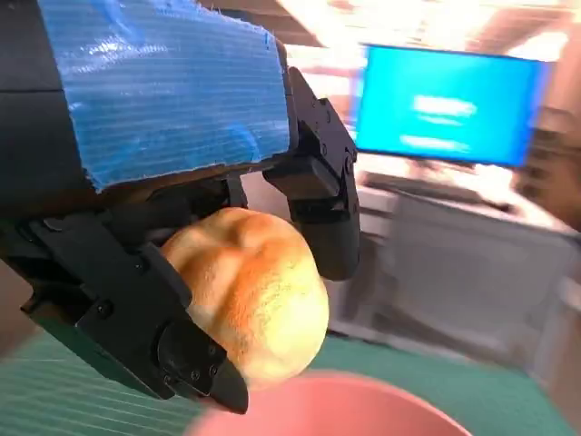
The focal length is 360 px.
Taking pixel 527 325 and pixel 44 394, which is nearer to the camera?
pixel 44 394

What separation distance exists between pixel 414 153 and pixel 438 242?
0.349m

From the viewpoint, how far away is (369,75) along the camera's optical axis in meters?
1.083

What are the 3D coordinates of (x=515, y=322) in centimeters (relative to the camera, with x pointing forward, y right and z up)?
(87.9, 56.3, -25.6)

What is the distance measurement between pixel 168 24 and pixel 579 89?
3475 millimetres

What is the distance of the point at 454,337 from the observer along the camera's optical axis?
3.119 feet

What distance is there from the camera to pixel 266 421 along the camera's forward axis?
0.244 m

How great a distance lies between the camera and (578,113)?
257.9cm

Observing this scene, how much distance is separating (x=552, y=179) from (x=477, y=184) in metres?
2.050

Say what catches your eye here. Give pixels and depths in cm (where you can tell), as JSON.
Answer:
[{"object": "bun", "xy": [255, 304]}, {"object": "blue screen", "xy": [449, 104], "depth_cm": 109.0}]

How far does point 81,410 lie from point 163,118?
1.144 feet

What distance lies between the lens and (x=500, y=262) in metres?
0.856

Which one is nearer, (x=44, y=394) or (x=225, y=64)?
(x=225, y=64)

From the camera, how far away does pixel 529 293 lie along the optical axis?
0.849 m

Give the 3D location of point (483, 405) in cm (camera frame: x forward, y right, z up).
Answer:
(38.9, 21.4, -20.4)

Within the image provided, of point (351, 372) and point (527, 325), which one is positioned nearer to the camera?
point (351, 372)

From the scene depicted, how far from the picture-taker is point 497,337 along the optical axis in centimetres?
90.4

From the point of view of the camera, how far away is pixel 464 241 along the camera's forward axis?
0.877 m
